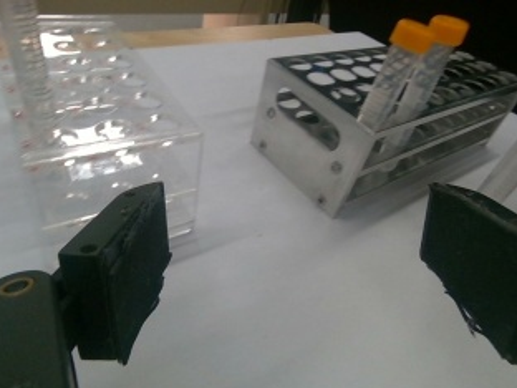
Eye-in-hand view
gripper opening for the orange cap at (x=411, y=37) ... 2.0cm.
